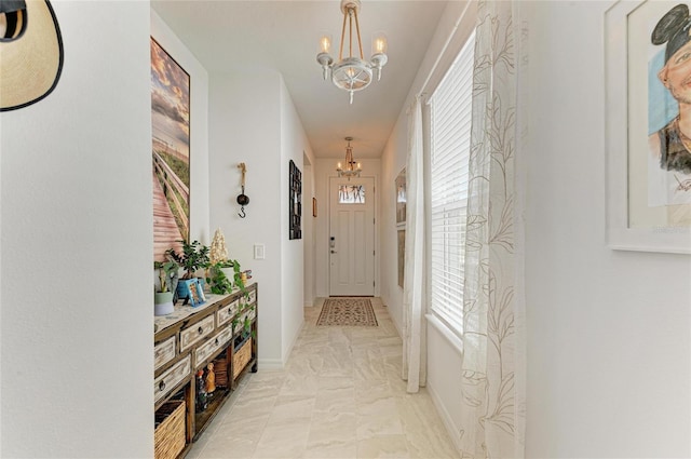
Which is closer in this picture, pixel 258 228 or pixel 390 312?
pixel 258 228

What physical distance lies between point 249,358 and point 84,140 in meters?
2.29

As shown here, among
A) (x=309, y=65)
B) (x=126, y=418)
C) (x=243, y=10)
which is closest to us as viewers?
(x=126, y=418)

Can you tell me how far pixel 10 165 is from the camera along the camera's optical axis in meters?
0.55

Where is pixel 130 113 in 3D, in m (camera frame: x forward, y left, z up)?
(0.88, 0.60, 0.32)

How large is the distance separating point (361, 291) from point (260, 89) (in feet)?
13.5

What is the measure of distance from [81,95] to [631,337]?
1.39 meters

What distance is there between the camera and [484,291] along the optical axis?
4.05 ft

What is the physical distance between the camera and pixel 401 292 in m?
3.80

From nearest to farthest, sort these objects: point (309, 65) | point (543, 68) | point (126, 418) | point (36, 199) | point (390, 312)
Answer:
point (36, 199), point (126, 418), point (543, 68), point (309, 65), point (390, 312)

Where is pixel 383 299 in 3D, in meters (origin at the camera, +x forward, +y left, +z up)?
(5.47, -0.67, -1.22)

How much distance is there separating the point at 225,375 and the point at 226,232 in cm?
117

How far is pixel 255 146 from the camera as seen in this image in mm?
2820

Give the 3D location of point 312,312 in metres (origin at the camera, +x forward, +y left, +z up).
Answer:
(4.82, 0.50, -1.27)

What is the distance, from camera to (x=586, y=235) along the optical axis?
0.86 metres

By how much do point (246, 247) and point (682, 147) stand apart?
8.88 ft

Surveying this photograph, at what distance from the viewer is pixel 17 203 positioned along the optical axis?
22.0 inches

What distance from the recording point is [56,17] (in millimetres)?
648

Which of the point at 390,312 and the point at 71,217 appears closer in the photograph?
the point at 71,217

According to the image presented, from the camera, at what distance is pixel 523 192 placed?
43.6 inches

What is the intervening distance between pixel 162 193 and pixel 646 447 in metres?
2.43

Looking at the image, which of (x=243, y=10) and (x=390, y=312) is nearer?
(x=243, y=10)

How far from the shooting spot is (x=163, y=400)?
1451mm
